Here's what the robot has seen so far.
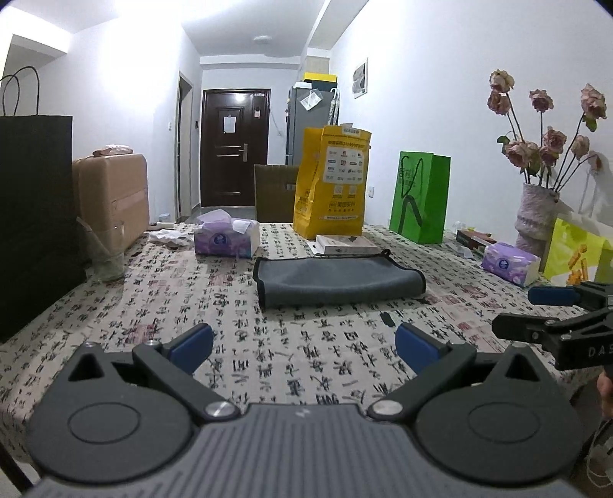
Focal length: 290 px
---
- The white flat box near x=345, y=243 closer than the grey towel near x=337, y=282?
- No.
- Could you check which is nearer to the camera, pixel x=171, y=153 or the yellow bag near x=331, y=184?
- The yellow bag near x=331, y=184.
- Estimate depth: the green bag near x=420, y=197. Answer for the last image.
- 779 mm.
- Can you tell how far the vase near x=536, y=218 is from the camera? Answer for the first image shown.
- 589 mm.
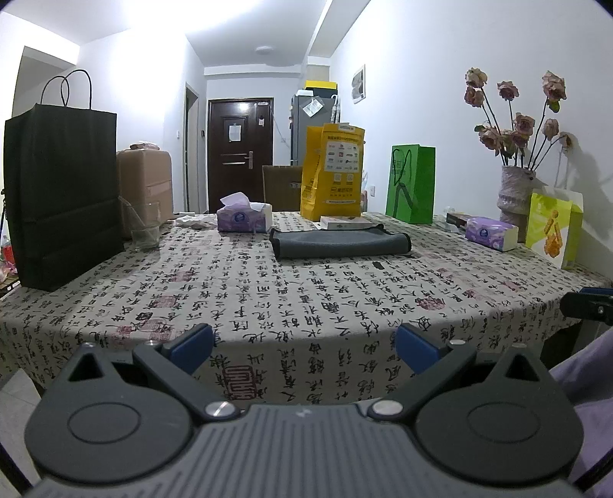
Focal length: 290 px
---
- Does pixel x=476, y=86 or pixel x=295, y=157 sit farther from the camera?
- Pixel x=295, y=157.
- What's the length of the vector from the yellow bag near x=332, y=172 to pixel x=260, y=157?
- 4198 mm.
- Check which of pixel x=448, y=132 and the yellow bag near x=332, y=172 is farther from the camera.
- Pixel x=448, y=132.
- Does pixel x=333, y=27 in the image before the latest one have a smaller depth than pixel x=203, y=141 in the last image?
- Yes.
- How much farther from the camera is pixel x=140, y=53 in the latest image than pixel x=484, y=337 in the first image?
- 1862 mm.
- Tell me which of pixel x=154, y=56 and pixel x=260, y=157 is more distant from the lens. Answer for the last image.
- Pixel x=260, y=157.
